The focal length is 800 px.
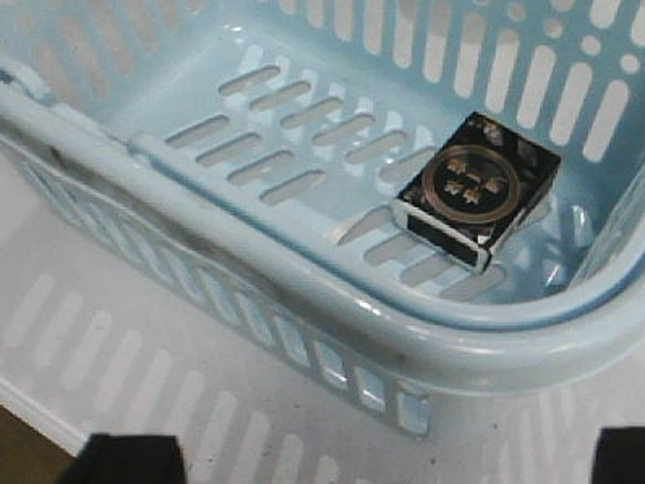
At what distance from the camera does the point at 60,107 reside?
0.768 feet

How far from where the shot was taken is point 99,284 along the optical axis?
16.00 inches

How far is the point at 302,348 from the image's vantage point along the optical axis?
353mm

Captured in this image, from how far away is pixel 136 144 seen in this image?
214 millimetres

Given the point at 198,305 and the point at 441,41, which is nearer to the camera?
the point at 198,305

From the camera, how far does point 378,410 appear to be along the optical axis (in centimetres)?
34.2

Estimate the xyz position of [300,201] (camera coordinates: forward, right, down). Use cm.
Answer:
(42.0, -1.1, -2.1)

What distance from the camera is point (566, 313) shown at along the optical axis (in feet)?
0.60

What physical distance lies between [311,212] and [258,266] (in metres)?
0.22

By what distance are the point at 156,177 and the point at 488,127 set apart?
0.24 metres

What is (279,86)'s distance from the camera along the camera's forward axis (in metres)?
0.46

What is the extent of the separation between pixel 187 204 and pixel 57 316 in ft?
0.73

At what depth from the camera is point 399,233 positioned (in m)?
0.41

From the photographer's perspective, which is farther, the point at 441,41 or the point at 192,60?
the point at 192,60

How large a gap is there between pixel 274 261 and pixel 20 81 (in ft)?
0.31

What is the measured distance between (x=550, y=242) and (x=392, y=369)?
0.766 ft

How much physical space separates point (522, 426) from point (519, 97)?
15.9 cm

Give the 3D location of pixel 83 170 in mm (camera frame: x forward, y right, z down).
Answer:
(216, -63, -19)

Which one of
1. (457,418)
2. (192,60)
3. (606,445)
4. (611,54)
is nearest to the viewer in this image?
(606,445)

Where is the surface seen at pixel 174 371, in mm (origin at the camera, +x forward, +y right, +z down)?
(380, -70, 61)

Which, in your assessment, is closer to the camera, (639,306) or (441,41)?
(639,306)

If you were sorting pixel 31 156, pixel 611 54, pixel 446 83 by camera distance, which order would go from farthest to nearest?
pixel 446 83, pixel 611 54, pixel 31 156

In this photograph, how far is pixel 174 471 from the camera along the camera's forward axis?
10.3 cm
